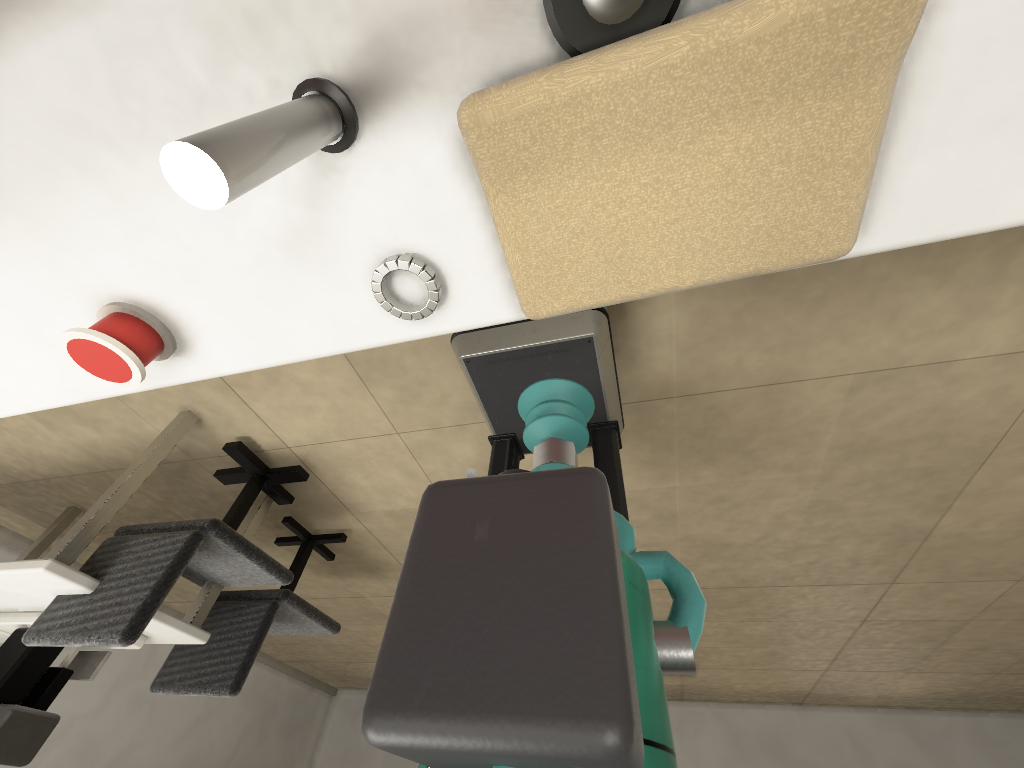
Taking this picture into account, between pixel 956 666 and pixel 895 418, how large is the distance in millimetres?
3398

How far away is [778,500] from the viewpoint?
198.7cm

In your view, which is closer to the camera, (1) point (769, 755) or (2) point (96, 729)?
(2) point (96, 729)

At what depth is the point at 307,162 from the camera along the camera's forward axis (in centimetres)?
39.1

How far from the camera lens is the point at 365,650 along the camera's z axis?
14.224 feet

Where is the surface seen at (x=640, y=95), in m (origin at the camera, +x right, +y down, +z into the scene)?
(0.093, -0.209, 0.299)

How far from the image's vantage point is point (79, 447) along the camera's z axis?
7.127ft

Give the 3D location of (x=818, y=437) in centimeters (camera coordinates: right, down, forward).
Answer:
(125.0, 21.8, 167.9)

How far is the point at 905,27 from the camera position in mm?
267

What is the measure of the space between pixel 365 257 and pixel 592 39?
0.290 metres

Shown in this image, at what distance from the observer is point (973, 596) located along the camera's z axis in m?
2.473

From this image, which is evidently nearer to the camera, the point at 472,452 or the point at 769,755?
the point at 472,452

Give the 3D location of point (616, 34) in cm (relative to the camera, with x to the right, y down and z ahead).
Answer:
(7.6, -25.5, 30.0)

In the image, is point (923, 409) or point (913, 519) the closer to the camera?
point (923, 409)

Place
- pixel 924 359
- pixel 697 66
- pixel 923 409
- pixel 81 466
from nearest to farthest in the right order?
pixel 697 66, pixel 924 359, pixel 923 409, pixel 81 466

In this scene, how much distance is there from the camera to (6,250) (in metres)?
0.484

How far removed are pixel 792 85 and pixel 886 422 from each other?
1840 millimetres

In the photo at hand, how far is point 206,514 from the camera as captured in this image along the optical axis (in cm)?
256.5

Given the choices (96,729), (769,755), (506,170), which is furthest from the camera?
(769,755)

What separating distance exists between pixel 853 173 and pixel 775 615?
3503 millimetres

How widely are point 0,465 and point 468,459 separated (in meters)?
2.762

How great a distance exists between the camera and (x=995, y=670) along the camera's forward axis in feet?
10.683

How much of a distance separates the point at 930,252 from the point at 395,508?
2.428 m
